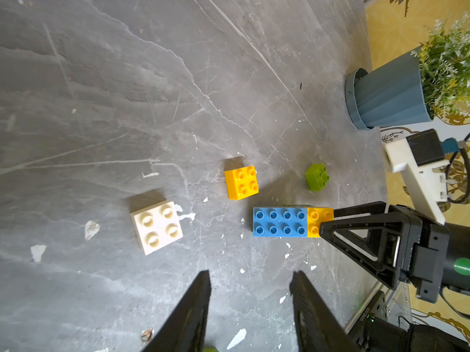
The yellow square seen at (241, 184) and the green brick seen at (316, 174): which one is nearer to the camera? yellow square
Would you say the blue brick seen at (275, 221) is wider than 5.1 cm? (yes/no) no
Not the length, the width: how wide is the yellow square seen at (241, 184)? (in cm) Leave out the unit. 3.5
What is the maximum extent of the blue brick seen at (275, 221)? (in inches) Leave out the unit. 2.5
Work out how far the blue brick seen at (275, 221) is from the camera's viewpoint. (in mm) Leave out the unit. 232
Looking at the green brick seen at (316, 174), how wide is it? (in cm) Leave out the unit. 3.6
